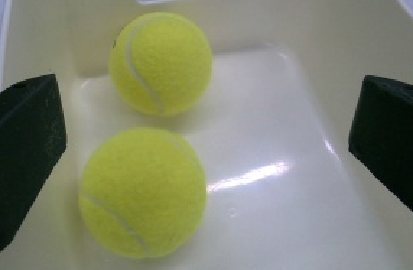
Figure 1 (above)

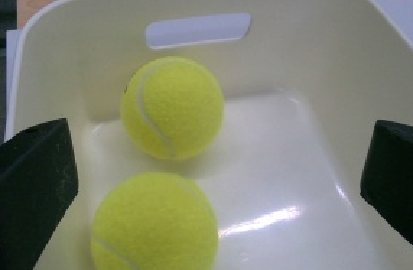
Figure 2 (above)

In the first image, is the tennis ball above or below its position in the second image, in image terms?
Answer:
above
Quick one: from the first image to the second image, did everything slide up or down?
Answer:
down
